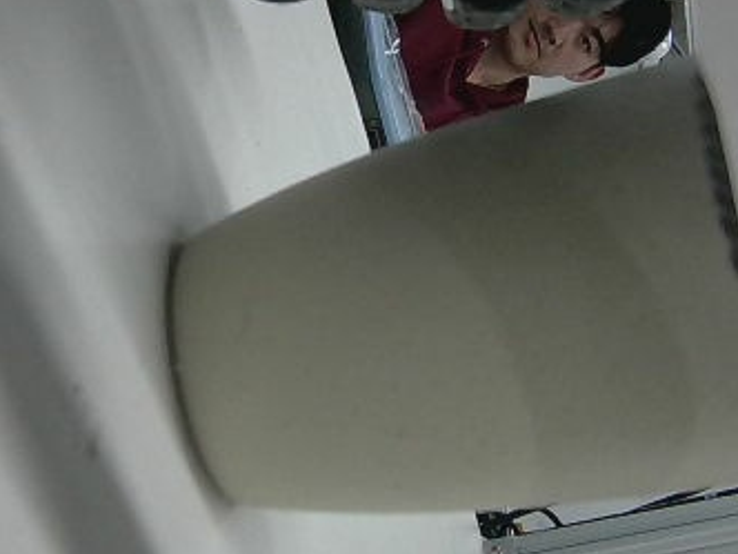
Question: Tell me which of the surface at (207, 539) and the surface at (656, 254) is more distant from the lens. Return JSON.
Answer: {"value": "surface at (207, 539)"}

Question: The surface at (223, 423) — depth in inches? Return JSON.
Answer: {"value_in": 6.8}

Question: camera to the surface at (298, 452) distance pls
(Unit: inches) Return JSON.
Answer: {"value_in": 6.7}

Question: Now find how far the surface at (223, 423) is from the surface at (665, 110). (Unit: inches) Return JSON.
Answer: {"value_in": 3.5}

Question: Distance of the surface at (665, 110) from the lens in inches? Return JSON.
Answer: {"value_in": 6.3}

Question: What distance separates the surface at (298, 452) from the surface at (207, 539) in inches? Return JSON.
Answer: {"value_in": 0.9}

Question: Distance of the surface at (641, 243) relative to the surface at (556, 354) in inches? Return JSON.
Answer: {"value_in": 0.8}

